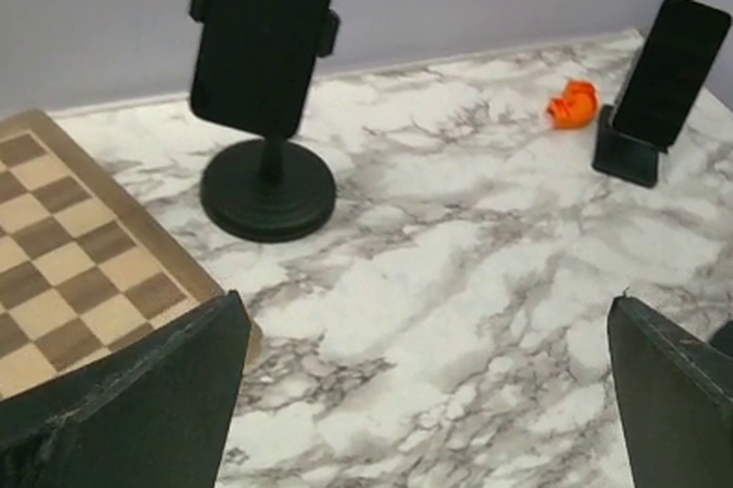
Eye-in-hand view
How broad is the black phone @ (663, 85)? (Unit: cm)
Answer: 6.6 cm
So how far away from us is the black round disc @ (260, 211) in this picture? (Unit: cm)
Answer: 58.0 cm
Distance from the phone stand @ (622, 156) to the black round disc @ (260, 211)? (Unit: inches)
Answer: 15.0 in
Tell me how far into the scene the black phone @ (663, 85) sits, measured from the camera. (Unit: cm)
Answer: 70.7 cm
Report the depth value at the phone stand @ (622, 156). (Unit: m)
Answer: 0.759 m
